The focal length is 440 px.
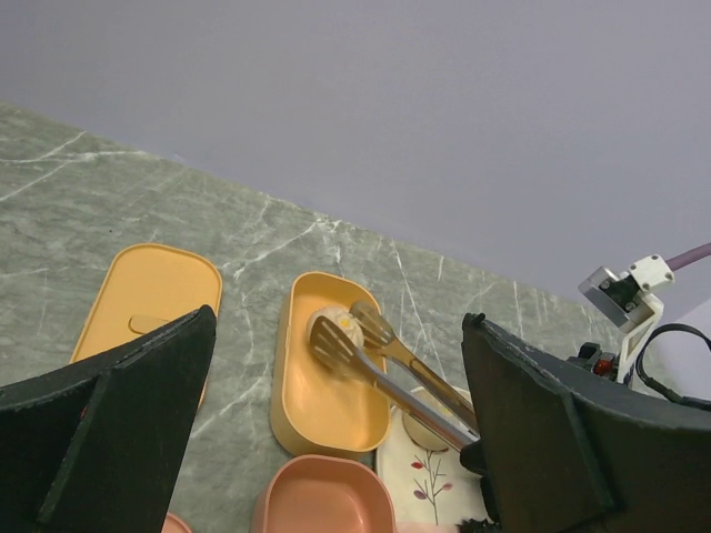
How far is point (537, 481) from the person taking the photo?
8.8 cm

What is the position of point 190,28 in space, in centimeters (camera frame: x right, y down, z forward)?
(-17.0, -25.1, 44.8)

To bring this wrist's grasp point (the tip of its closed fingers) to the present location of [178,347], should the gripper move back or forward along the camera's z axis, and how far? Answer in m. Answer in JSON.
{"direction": "back", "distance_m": 0.029}

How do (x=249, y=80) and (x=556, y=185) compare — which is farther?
(x=556, y=185)

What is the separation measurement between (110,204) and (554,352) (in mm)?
626

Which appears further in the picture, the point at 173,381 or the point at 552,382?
the point at 173,381

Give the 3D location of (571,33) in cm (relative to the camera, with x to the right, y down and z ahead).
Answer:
(23.9, -25.8, 47.1)

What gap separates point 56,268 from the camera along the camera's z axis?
38.2cm

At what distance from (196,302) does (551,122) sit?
474 mm

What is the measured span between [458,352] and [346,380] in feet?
0.598

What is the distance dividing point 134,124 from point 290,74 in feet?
0.648

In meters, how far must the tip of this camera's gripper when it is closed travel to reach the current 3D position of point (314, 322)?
0.280

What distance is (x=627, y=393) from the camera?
0.081 metres

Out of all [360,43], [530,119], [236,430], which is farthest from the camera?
[530,119]

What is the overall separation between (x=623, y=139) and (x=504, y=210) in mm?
173

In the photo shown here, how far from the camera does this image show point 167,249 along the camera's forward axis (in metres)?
0.442

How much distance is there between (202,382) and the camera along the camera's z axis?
0.456ft

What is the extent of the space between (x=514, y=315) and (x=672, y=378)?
1.213ft

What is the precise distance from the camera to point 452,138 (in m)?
0.552

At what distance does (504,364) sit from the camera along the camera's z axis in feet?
0.351

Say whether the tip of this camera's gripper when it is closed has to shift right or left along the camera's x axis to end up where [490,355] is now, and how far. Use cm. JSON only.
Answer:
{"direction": "right", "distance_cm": 4.3}

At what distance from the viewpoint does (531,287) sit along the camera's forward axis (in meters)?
0.753

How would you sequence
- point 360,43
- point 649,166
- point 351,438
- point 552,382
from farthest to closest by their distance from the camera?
1. point 649,166
2. point 360,43
3. point 351,438
4. point 552,382

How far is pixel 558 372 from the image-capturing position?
0.301ft

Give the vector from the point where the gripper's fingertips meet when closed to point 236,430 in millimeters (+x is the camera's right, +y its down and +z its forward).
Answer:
(-93, 117, 213)

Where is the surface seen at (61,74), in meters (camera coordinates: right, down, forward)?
(-0.321, -0.214, 0.472)
